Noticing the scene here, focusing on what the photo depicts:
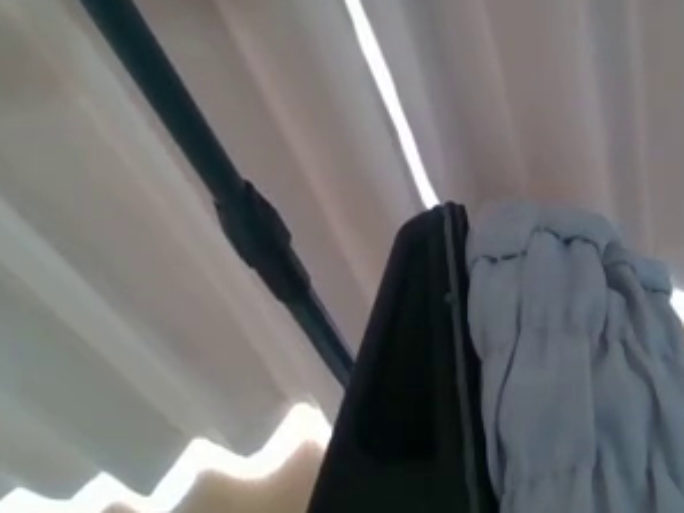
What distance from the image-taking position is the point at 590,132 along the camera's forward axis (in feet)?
2.63

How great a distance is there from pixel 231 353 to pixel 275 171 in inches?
13.65

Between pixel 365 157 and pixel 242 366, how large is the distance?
0.43m

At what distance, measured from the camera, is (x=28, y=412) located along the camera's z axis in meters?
1.10

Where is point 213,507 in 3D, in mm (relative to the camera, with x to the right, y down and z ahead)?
(-206, 405, 1240)

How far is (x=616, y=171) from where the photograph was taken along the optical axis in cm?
86.2

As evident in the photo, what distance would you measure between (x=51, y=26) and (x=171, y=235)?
0.942 feet

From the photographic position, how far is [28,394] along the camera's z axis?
3.502 ft

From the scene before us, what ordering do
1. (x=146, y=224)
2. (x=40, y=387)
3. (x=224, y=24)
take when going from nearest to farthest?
(x=224, y=24) < (x=146, y=224) < (x=40, y=387)

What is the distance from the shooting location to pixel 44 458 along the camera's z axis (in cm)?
122.0

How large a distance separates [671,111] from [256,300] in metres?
0.55

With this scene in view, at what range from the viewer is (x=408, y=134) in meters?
0.79

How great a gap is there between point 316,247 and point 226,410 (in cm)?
35.4

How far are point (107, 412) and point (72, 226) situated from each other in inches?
16.71

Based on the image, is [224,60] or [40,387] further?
[40,387]

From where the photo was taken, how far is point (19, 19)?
64.9cm

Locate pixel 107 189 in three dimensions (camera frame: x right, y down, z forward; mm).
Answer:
(-241, -70, 809)

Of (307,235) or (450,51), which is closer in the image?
(450,51)

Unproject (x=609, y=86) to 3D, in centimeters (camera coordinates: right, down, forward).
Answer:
(27.9, -17.9, 76.4)

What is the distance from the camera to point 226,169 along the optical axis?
1.341ft

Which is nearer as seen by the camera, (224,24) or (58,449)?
(224,24)

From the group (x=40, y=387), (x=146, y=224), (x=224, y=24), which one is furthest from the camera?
(x=40, y=387)

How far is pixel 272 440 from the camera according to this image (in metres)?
1.26
